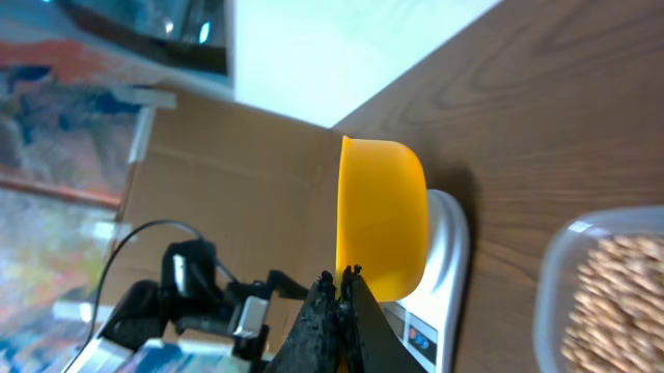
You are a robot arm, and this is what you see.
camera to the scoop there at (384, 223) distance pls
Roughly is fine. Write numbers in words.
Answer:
twelve centimetres
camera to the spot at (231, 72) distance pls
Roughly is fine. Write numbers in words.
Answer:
ninety-two centimetres
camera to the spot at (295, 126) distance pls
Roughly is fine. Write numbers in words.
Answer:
one hundred twenty-two centimetres
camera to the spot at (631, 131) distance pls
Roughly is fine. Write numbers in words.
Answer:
twenty-five centimetres
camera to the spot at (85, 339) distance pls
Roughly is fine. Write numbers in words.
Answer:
one hundred one centimetres
